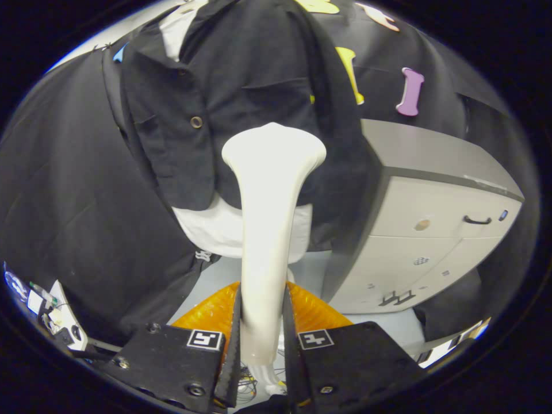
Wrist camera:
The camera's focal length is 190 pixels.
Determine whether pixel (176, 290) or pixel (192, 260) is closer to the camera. Pixel (176, 290)
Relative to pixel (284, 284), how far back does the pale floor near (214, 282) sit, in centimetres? 110.8 centimetres
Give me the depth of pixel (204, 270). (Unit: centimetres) 134.4 centimetres
